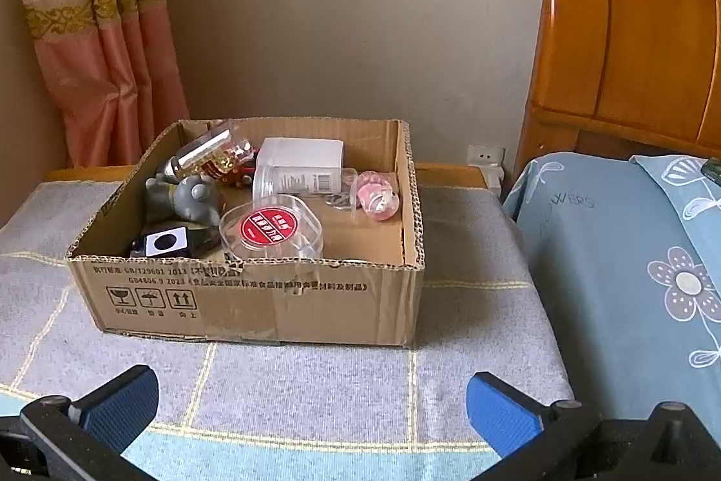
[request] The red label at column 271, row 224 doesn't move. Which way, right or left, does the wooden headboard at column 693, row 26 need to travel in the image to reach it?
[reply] Left
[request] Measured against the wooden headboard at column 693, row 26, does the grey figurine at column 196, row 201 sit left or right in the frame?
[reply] Left
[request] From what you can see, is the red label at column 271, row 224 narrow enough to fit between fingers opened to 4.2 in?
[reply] Yes
